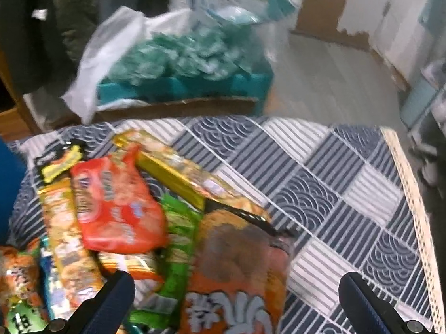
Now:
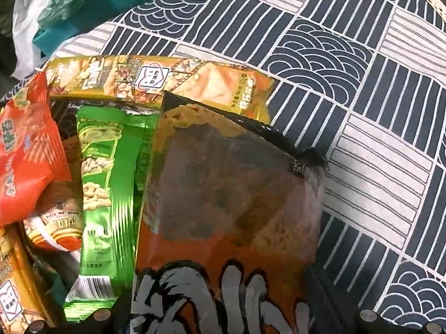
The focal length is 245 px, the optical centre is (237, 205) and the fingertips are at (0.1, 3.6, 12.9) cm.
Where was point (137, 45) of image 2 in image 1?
[198, 152]
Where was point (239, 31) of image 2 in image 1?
[263, 168]
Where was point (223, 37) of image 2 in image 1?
[252, 169]
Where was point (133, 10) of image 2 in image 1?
[199, 121]
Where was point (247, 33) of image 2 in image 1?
[268, 171]
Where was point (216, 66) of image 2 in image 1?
[249, 201]
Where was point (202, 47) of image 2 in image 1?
[238, 173]
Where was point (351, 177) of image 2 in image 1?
[306, 274]
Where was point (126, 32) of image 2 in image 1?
[191, 138]
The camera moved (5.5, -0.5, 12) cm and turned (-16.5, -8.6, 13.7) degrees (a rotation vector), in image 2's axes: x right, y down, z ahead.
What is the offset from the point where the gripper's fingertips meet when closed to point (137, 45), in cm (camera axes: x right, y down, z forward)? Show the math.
Match in image 1: (198, 152)
Lens distortion: too large to triangulate
Depth: about 17.0 cm
Right of the camera: about -8.9 cm
Down from the camera: about -14.3 cm
Offset = (right, down, depth) - fingertips = (-8.9, -14.3, 17.0) - (0.1, 3.6, 12.9) = (-9.0, -17.9, 4.1) cm
Would the fingertips close on that exact spot? no
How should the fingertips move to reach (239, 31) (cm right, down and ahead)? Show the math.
Match in image 1: (263, 168)
Lens distortion: too large to triangulate
Depth: about 16.2 cm
Right of the camera: about 0.1 cm
Down from the camera: about -14.1 cm
Offset = (right, down, depth) - fingertips = (0.1, -14.1, 16.2) - (0.1, 3.6, 12.9) = (0.0, -17.7, 3.3) cm
Would the fingertips close on that exact spot? no
